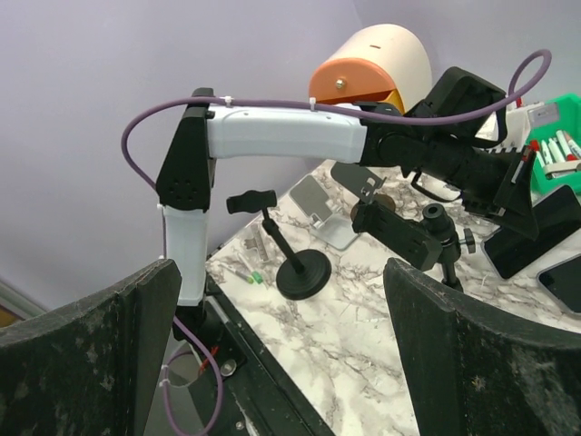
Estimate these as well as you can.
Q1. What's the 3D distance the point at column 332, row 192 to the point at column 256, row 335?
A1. roughly 378mm

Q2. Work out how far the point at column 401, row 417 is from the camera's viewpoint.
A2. roughly 440mm

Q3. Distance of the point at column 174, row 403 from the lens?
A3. roughly 604mm

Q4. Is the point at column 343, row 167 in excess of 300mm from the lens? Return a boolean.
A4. true

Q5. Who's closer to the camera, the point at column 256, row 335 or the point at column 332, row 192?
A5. the point at column 256, row 335

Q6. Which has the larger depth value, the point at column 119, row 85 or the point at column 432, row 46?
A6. the point at column 432, row 46

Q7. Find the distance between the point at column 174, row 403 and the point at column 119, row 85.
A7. roughly 609mm

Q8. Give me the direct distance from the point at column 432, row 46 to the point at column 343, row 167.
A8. roughly 416mm

